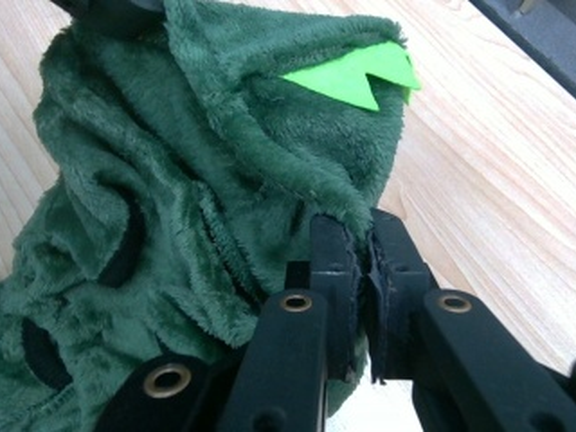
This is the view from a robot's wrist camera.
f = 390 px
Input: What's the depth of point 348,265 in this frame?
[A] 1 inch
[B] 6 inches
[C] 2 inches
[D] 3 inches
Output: D
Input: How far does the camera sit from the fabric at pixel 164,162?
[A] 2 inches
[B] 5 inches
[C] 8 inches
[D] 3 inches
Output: B
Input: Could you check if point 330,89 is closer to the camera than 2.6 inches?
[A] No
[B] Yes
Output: A
